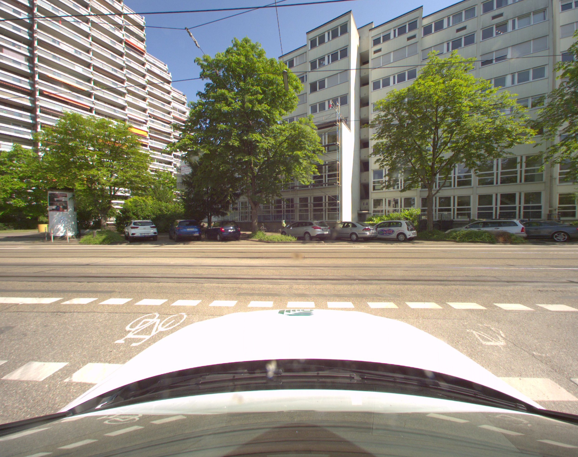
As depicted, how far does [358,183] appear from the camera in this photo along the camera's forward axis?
28843 mm

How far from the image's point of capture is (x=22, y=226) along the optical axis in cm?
3100

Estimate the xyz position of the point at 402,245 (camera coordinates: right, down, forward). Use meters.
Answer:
(6.77, 1.09, 13.34)

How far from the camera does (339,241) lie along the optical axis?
15.7 metres

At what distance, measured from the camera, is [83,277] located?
590 centimetres

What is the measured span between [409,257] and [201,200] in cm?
1775

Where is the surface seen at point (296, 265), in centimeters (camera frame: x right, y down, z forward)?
(12, 123, 705)

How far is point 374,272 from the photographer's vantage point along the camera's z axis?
20.0 ft

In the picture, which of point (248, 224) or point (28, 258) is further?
point (248, 224)

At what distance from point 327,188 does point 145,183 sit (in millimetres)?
18310

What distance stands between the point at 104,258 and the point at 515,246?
65.5 ft

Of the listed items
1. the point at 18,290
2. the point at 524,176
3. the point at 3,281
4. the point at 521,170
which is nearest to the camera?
the point at 18,290

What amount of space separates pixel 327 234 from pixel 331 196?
30.8ft

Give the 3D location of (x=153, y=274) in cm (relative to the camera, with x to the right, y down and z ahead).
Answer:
(-385, 130, 598)

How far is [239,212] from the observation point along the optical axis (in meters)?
30.8

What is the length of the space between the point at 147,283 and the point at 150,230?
12.9 metres

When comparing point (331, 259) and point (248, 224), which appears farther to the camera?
point (248, 224)

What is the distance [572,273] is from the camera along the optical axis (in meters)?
5.68

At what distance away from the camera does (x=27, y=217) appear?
116ft

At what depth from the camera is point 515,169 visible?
74.3 ft

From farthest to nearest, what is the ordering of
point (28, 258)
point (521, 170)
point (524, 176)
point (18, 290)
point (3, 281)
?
point (524, 176), point (521, 170), point (28, 258), point (3, 281), point (18, 290)

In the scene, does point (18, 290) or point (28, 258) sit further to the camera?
point (28, 258)

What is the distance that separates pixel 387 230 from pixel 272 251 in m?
9.36
